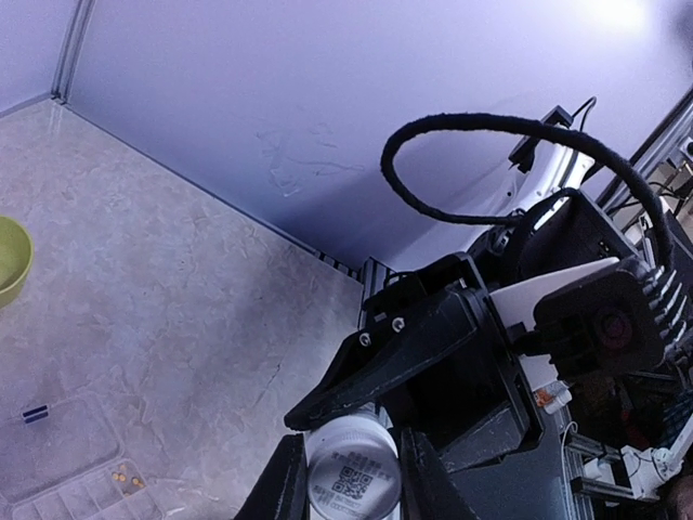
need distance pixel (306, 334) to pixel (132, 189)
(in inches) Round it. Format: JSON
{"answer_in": 13}
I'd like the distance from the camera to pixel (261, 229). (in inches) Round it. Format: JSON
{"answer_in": 24}
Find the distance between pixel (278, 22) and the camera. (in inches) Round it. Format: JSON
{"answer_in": 20}
